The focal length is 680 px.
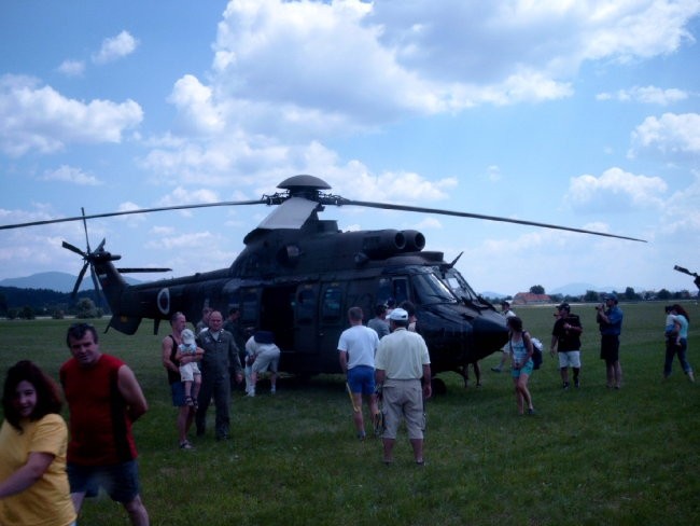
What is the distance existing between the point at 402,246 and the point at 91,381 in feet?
28.9

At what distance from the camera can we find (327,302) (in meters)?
13.1

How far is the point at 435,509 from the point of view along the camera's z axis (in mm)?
5879

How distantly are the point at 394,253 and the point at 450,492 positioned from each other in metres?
6.91

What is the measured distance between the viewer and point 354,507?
19.7ft

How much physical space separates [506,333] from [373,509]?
243 inches

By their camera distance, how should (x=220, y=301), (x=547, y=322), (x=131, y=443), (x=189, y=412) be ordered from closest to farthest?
(x=131, y=443) → (x=189, y=412) → (x=220, y=301) → (x=547, y=322)

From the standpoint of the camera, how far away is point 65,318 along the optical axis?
79.1 meters

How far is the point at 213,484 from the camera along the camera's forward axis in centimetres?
687

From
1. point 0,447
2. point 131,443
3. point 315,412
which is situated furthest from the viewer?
point 315,412

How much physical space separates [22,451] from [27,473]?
142 millimetres

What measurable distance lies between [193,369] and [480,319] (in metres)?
5.14

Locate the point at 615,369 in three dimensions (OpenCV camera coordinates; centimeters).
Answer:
(473, 189, 1212)

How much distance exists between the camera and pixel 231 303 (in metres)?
14.7

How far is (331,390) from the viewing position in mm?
13727

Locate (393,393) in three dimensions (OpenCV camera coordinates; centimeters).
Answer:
(47, 142, 736)

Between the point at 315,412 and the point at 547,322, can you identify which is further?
the point at 547,322

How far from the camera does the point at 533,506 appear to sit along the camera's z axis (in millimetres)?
5887

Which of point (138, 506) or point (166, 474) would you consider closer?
point (138, 506)

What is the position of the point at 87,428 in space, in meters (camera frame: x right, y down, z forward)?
(-1.78, 1.12, 4.62)

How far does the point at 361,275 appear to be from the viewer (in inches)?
504

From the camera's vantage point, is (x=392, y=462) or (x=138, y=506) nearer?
(x=138, y=506)

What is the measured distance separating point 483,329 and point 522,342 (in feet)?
3.67
